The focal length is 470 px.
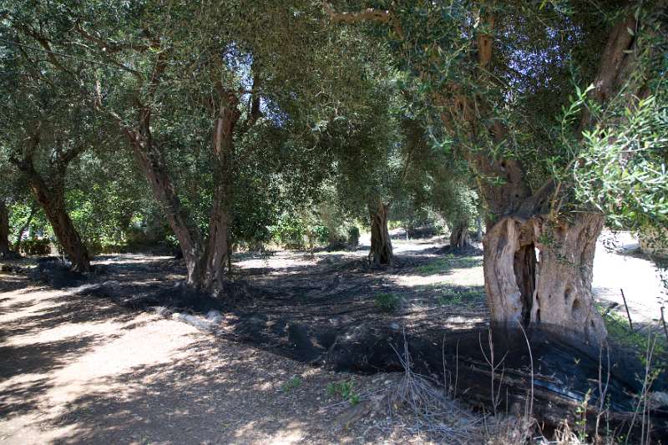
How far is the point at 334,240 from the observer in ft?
97.8

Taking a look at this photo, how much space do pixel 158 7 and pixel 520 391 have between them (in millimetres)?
6321

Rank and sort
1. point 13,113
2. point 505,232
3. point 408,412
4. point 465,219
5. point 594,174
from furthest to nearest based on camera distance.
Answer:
1. point 465,219
2. point 13,113
3. point 505,232
4. point 408,412
5. point 594,174

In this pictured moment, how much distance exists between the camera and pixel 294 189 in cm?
1073

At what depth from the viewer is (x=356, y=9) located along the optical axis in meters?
5.49

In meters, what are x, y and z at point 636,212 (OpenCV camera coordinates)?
(1.96, -0.06, 3.07)

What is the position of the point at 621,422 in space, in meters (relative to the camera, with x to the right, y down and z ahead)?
(2.13, 1.48, 3.50)

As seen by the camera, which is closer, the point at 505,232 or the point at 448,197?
the point at 505,232

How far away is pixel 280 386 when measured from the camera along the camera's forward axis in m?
5.29

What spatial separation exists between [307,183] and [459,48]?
6986mm

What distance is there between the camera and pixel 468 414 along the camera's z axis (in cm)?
407

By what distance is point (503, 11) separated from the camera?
4.59m

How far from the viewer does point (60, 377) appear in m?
5.84

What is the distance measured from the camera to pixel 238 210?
391 inches

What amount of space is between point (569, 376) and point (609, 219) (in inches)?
54.0

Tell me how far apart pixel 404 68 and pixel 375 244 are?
46.1 ft

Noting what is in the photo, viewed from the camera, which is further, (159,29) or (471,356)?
(159,29)

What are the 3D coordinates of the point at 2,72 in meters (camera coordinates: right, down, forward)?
(-5.19, -2.35, 7.41)

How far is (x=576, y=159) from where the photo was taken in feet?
11.1

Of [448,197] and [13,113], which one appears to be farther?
[448,197]

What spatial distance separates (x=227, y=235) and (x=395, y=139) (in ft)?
14.1

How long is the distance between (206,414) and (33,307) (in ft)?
27.3

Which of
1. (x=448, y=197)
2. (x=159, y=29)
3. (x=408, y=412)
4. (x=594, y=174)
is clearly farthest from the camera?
(x=448, y=197)
